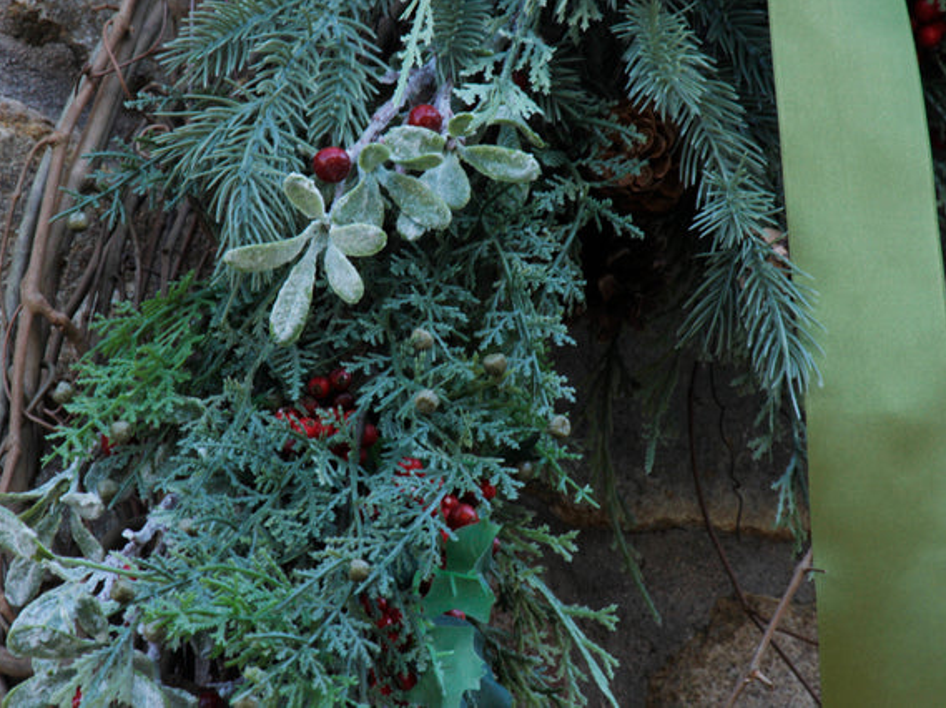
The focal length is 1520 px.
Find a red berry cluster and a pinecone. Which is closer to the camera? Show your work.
Red berry cluster: at (451, 501), depth ≈ 61.6 cm
Pinecone: at (654, 163), depth ≈ 70.2 cm
Compare the depths: 61.6 < 70.2
Closer to the camera: red berry cluster
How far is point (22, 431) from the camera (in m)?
0.720
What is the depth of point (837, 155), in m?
0.653
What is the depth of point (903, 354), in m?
0.630
